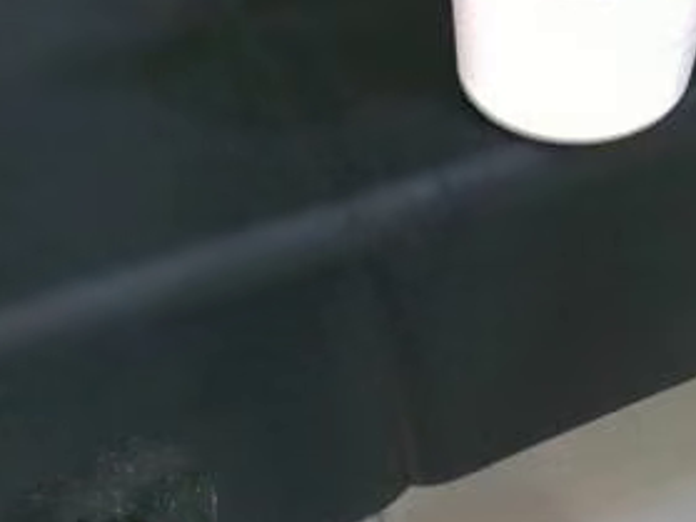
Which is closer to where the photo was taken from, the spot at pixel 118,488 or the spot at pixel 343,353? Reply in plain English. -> Checking the spot at pixel 118,488 against the spot at pixel 343,353, the one with less depth is the spot at pixel 118,488.
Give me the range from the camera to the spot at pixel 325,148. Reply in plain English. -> Along the camera's viewing axis, the spot at pixel 325,148 is 31.2 cm out.
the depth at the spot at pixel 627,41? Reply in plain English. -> From where the picture was taken, the spot at pixel 627,41 is about 27.2 cm away.
